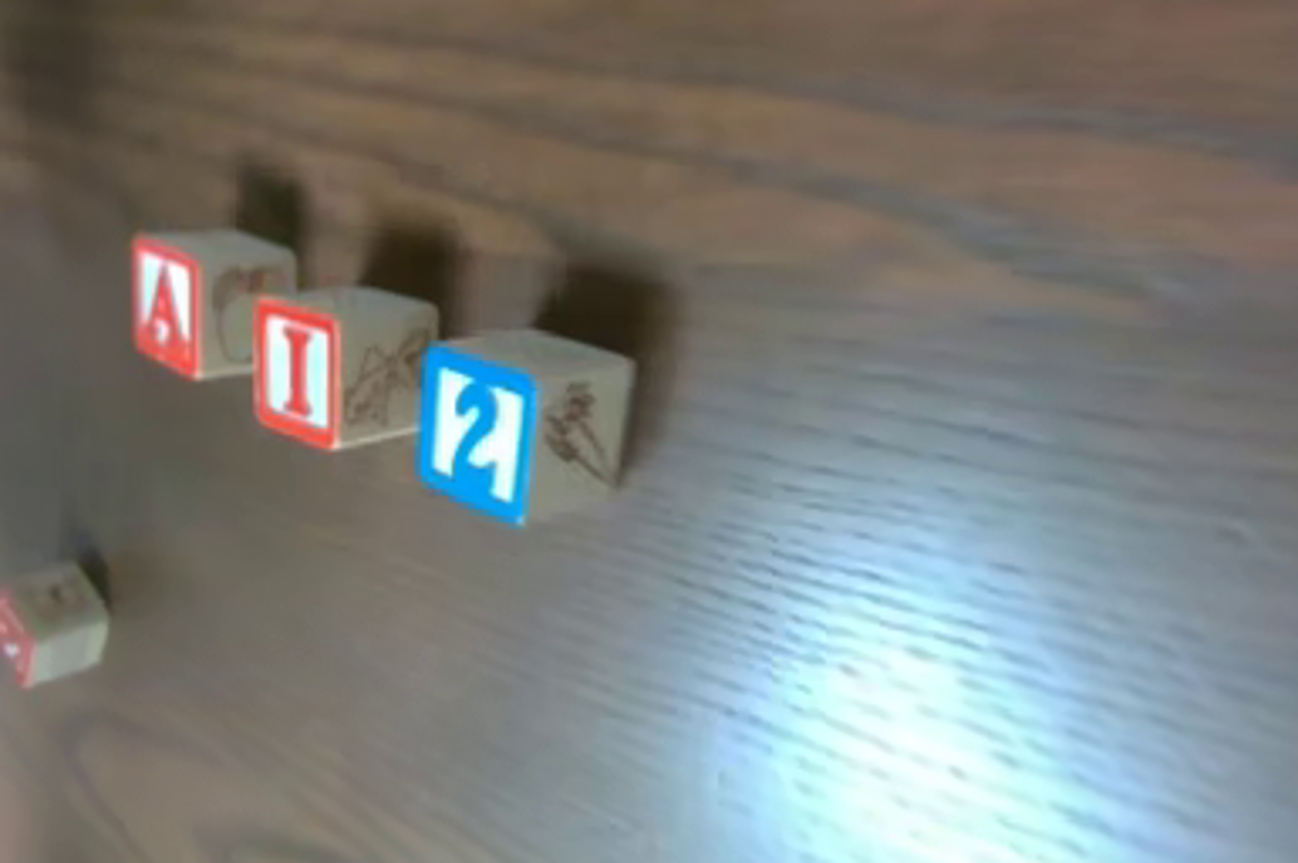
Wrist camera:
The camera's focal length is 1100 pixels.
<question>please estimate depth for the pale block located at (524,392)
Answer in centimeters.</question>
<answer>20 centimeters</answer>
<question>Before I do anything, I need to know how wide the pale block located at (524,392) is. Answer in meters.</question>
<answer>0.04 meters</answer>
